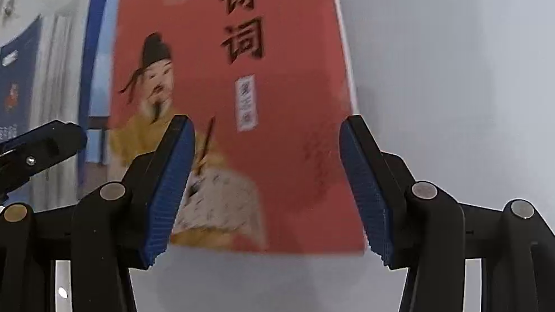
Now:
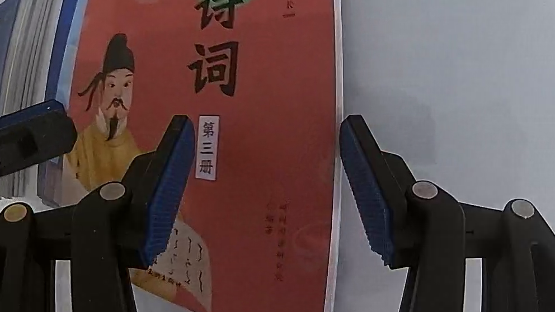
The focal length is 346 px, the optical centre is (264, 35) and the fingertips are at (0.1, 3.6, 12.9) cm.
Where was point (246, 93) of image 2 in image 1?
[273, 54]
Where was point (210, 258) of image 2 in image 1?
[260, 197]
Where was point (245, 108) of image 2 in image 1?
[274, 66]
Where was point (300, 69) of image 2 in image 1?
[313, 30]
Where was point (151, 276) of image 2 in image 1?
[207, 231]
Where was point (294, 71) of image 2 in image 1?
[309, 33]
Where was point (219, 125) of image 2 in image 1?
[254, 82]
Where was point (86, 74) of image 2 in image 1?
[125, 74]
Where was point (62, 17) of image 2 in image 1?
[89, 35]
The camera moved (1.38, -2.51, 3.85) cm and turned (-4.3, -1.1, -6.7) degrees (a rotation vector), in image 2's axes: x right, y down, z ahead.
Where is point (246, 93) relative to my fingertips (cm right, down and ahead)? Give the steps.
Same point in image 1: (273, 54)
Lens distortion: small
Corrected for the turn = (273, 54) rotated by (4.3, 1.1, 6.7) degrees = (279, 29)
Disparity in y = 29 - 93 = -64 px
Pixels from centre = 29 - 35 = -6 px
Depth = (focal length · move down - pixels from centre · move ahead) / disparity = (346 · (-2.51) - (-6) · 3.85) / (-64) = (-868.46 - (-23.1)) / (-64) = -845.36 / (-64) = 13.2 cm
Right of the camera = (x - centre x) · depth / focal length = (246 - 264) · 13.2 / 346 = -0.7 cm
Down from the camera = (y - centre y) · depth / focal length = (93 - 35) · 13.2 / 346 = 2.2 cm
From the fingertips = (right, down, depth) - fingertips = (-0.7, 2.2, 13.2) - (0.1, 3.6, 12.9) = (-0.8, -1.4, 0.3) cm
Between the fingers? maybe
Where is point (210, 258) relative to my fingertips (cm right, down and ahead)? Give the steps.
Same point in image 1: (260, 197)
Lens distortion: too large to triangulate
Depth ≈ 11.7 cm
Right of the camera ≈ -2.2 cm
Down from the camera ≈ 8.9 cm
From the fingertips = (right, down, depth) - fingertips = (-2.2, 8.9, 11.7) - (0.1, 3.6, 12.9) = (-2.3, 5.3, -1.2) cm
Between the fingers? no
